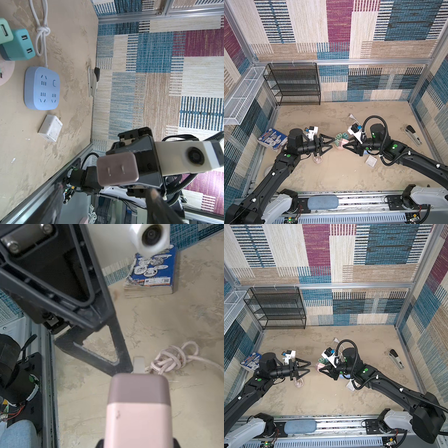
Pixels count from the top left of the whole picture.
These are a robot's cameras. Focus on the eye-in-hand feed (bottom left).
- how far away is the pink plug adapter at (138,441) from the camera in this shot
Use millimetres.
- 71 mm
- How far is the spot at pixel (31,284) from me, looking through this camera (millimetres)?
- 116 mm
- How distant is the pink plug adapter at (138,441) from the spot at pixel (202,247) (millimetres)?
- 637 mm
